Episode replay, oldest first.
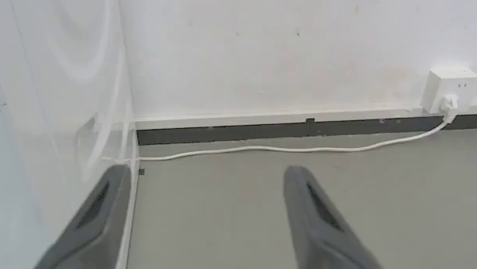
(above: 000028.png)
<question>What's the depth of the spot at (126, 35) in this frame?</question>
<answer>about 747 millimetres</answer>
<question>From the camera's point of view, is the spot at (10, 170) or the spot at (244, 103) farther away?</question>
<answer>the spot at (244, 103)</answer>
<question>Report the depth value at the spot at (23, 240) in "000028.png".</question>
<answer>about 289 millimetres</answer>
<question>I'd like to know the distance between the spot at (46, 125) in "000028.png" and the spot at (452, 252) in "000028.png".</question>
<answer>about 669 millimetres</answer>
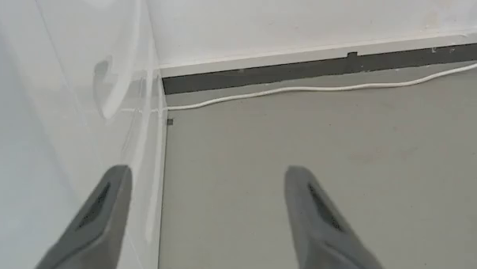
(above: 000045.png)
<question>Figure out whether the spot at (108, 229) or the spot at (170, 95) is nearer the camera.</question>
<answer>the spot at (108, 229)</answer>
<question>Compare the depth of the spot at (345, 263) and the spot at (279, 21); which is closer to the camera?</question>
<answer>the spot at (345, 263)</answer>
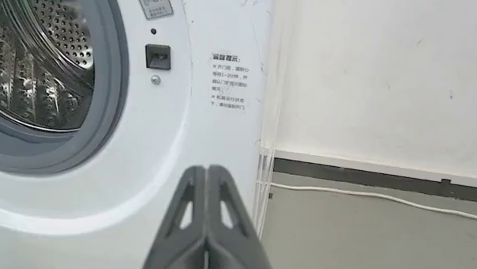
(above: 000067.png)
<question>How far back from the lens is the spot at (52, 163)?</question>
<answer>about 428 millimetres</answer>
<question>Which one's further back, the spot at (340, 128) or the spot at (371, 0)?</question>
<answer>the spot at (340, 128)</answer>
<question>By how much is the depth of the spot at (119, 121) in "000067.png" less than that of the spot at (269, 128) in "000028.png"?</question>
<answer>499 millimetres</answer>
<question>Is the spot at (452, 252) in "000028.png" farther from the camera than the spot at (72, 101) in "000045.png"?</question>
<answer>yes</answer>
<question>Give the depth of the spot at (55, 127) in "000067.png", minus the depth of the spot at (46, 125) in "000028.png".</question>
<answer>224 millimetres</answer>
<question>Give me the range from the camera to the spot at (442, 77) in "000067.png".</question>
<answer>about 818 millimetres</answer>
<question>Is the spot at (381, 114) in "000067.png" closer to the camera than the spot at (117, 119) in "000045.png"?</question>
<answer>no</answer>
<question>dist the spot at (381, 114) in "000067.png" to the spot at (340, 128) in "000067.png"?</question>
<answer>about 89 millimetres</answer>
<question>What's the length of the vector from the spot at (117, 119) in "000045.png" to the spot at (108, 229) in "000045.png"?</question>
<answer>about 326 millimetres</answer>
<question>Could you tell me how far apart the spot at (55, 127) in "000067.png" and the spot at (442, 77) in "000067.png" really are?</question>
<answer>about 729 millimetres</answer>
